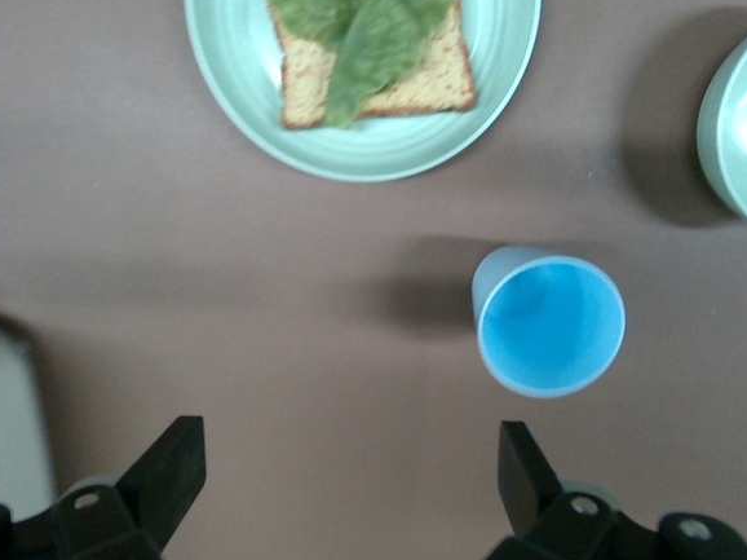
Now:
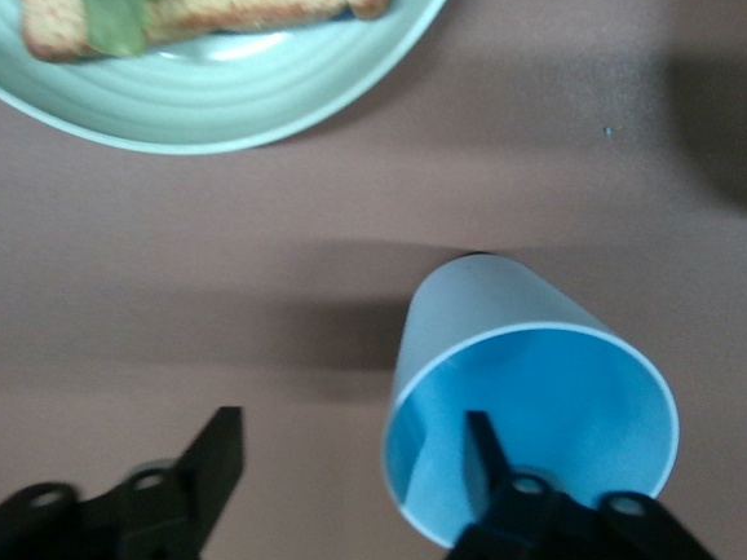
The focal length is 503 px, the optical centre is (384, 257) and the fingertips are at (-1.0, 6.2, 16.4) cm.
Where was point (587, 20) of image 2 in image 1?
[576, 114]
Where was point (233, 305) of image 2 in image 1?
[370, 274]
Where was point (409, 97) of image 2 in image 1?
[479, 154]
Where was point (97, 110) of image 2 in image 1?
[309, 155]
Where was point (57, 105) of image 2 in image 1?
[291, 151]
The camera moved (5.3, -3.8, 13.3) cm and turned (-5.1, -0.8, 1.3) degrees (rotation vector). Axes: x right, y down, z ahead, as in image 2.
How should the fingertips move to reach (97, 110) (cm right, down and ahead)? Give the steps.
In image 1: (309, 155)
Lens distortion: small
Corrected for the turn = (309, 155) rotated by (5.1, 0.8, -1.3) degrees = (312, 109)
Parallax in x = 312 - 97 = 215 px
Pixels from centre = 312 - 384 = -72 px
Depth = (focal length × move right - pixels from centre × move ahead) / parallax = (503 × 5.3 - (-72) × 13.3) / 215 = (2665.9 - (-957.6)) / 215 = 3623.5 / 215 = 16.9 cm
Right of the camera = (x - centre x) × depth / focal length = (97 - 384) × 16.9 / 503 = -9.6 cm
Down from the camera = (y - centre y) × depth / focal length = (110 - 257) × 16.9 / 503 = -4.9 cm
Offset = (right, down, depth) - fingertips = (-9.6, -4.9, 16.9) - (-1.0, 6.2, 16.4) = (-8.6, -11.1, 0.5) cm
Between the fingers? no
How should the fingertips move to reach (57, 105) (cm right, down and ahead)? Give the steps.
In image 1: (291, 151)
Lens distortion: small
Corrected for the turn = (291, 151) rotated by (5.1, 0.8, -1.3) degrees = (293, 106)
Parallax in x = 293 - 57 = 236 px
Pixels from centre = 293 - 384 = -91 px
Depth = (focal length × move right - pixels from centre × move ahead) / parallax = (503 × 5.3 - (-91) × 13.3) / 236 = (2665.9 - (-1210.3)) / 236 = 3876.2 / 236 = 16.4 cm
Right of the camera = (x - centre x) × depth / focal length = (57 - 384) × 16.4 / 503 = -10.7 cm
Down from the camera = (y - centre y) × depth / focal length = (105 - 257) × 16.4 / 503 = -5.0 cm
Offset = (right, down, depth) - fingertips = (-10.7, -5.0, 16.4) - (-1.0, 6.2, 16.4) = (-9.7, -11.2, 0.0) cm
Between the fingers? no
